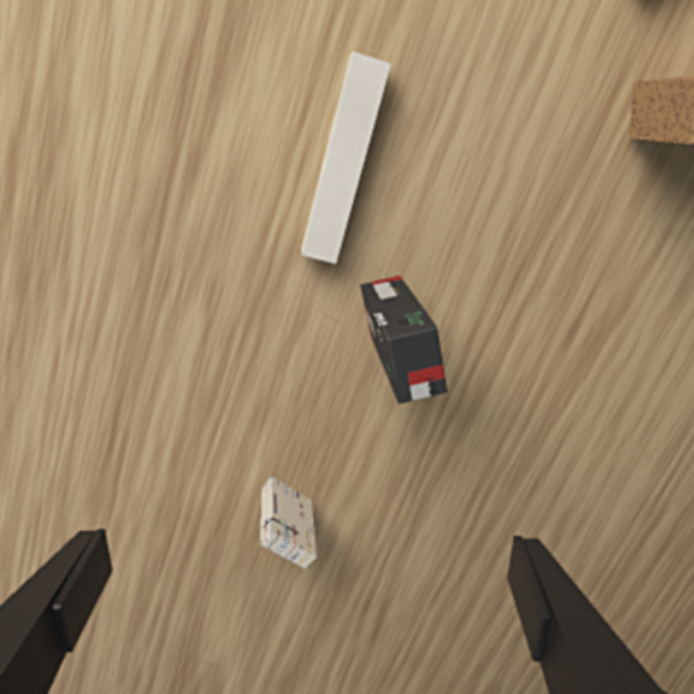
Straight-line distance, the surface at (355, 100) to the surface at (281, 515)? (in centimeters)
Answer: 21.7
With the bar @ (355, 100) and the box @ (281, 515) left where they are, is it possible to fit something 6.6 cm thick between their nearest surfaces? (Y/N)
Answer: Y
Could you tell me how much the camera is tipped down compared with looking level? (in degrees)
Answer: 68
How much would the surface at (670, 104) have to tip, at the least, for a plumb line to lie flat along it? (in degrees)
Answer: 0
